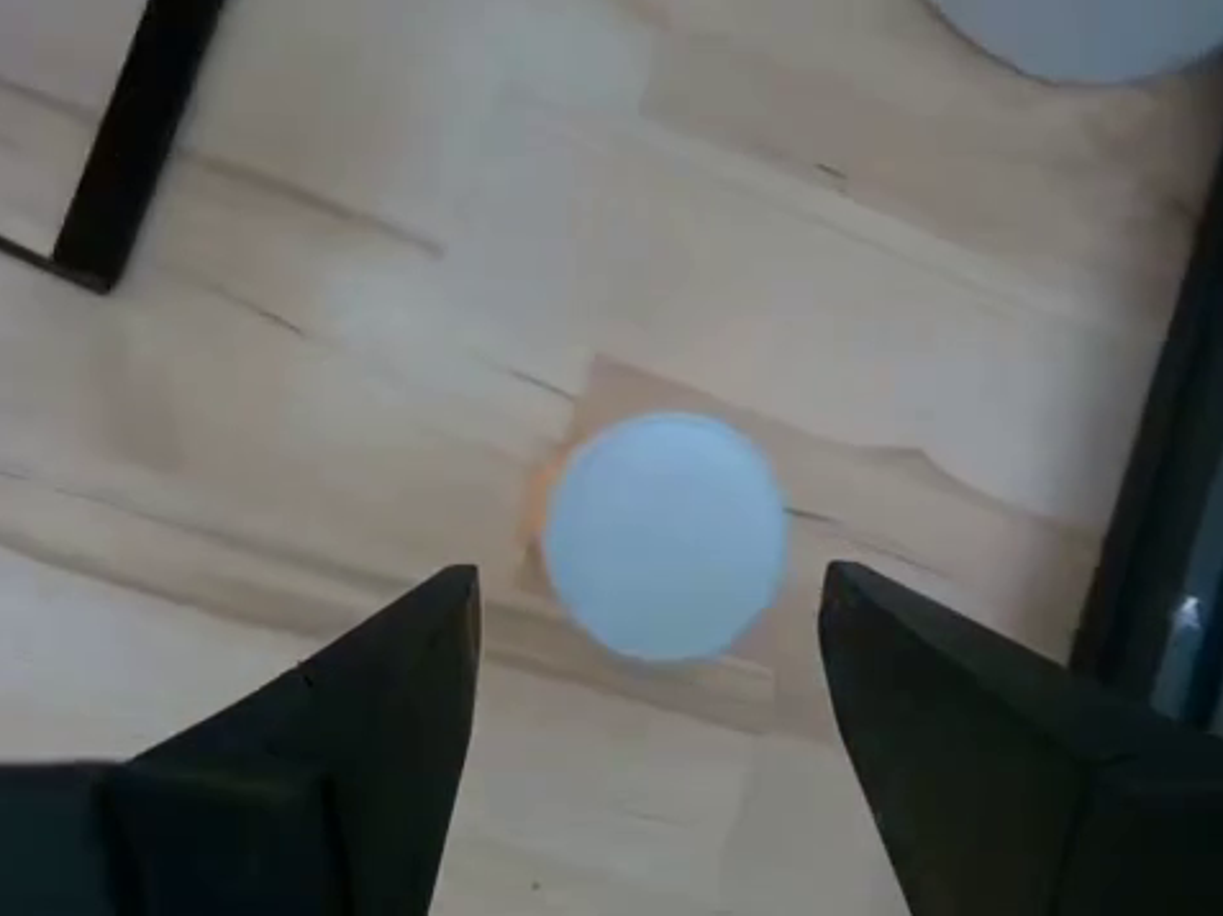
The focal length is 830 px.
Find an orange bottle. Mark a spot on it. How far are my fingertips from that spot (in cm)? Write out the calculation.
Where the fingertips would meet: pixel (657, 599), depth ≈ 10.9 cm
Orange bottle: pixel (662, 537), depth ≈ 8.8 cm
Ahead = object depth - fingertip depth = 8.8 - 10.9 = -2.1 cm
Right of the fingertips ≈ -0.1 cm
Down from the fingertips ≈ -1.0 cm
Total distance = √(ahead² + right² + down²) = √((-2.1)² + (-0.1)² + (-1.0)²) = 2.3 cm
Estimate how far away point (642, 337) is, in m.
0.149
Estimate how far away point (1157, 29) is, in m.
0.145
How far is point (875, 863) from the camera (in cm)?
15.5
